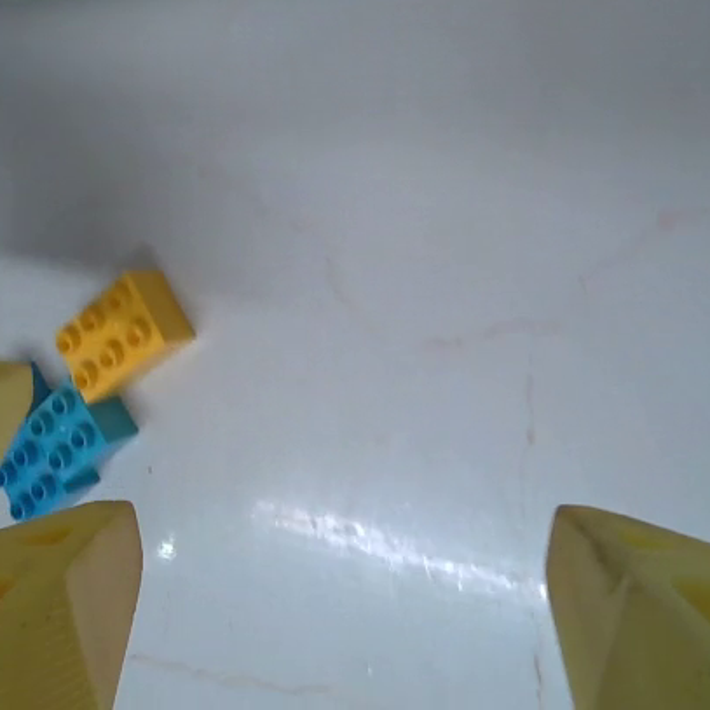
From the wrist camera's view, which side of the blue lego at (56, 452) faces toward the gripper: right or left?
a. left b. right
b
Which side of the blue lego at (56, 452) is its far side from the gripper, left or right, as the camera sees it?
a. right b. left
b
